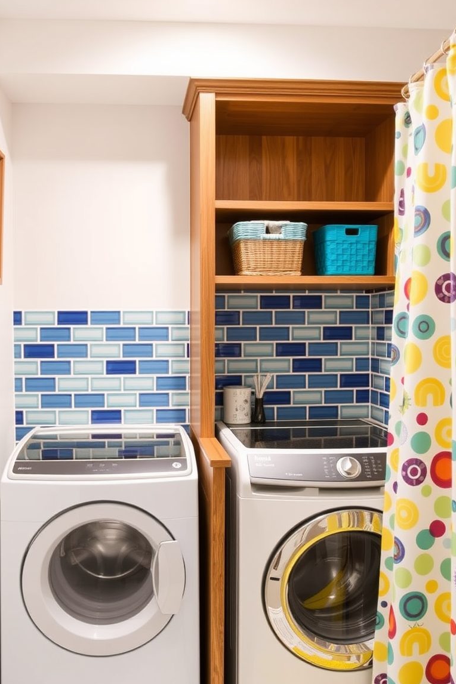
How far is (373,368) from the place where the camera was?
2.80 m

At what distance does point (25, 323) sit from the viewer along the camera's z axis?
2.63 m

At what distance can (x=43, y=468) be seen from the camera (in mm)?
2078

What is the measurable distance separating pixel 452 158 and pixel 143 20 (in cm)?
124

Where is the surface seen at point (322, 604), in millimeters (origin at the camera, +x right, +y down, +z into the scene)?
(297, 829, 2110)

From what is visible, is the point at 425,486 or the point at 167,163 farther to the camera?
the point at 167,163

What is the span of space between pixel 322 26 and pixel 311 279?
0.87 meters

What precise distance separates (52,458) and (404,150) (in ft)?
4.75

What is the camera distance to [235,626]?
2109mm

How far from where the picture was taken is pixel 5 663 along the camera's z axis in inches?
79.4

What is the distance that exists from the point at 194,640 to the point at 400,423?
926 millimetres

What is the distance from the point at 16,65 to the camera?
7.55 feet

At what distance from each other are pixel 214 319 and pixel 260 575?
88cm

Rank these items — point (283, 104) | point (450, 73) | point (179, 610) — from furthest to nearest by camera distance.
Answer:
point (283, 104)
point (179, 610)
point (450, 73)

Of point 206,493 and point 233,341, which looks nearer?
point 206,493

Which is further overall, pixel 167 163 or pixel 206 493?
pixel 167 163

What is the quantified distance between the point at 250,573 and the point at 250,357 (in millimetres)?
971

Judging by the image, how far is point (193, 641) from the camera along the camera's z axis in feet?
6.79

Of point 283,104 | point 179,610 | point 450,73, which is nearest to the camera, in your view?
point 450,73

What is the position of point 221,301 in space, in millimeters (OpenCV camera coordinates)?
(-28, -161, 2746)

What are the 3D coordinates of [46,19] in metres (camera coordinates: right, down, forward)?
(-0.61, -1.08, 2.32)

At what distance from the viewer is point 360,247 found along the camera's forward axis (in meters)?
2.48

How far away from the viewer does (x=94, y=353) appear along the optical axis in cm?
266
